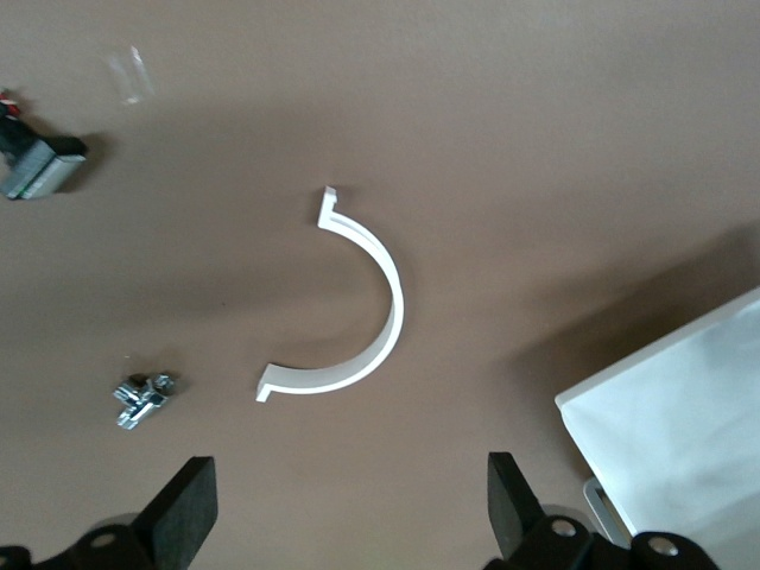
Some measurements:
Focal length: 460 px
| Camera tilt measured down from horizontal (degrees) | 64° |
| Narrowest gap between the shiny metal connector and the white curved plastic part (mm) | 77 millimetres |
